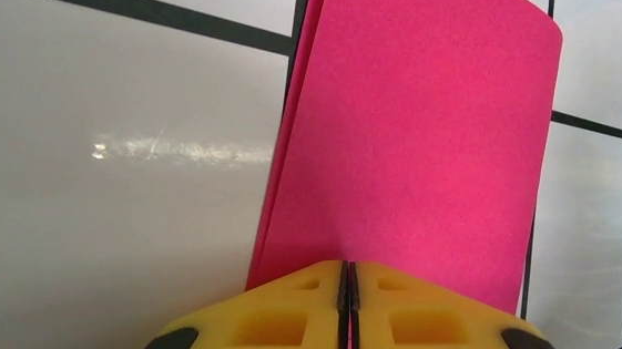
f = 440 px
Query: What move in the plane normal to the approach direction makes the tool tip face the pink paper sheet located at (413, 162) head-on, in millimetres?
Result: 16 millimeters to the right; 14 millimeters up
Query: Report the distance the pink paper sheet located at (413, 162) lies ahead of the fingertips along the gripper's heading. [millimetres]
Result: 25 millimeters
